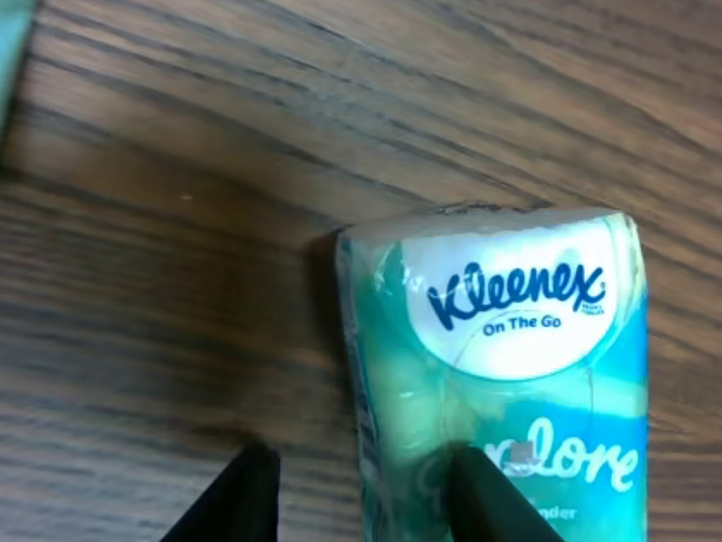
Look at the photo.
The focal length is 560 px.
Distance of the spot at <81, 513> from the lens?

about 10.6 cm

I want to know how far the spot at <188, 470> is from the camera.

about 10.9 cm

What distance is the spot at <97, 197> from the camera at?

about 9.8 cm

